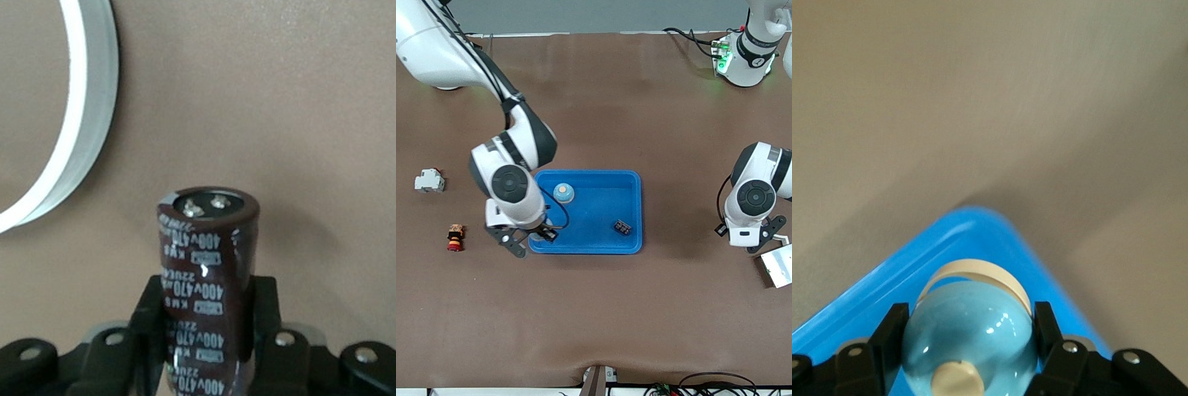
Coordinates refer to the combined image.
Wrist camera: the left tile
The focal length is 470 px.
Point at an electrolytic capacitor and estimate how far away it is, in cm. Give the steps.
Pixel: (206, 289)
Edges: (163, 297), (250, 297)
Apparent size = 250 - 163 = 87 px
Actual size ≈ 2.5 cm
Distance from the camera = focal length × actual size / apparent size = 470 × 2.5 / 87 = 13.5 cm
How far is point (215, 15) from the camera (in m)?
0.186
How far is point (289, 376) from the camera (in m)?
0.099
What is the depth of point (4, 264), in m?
0.232
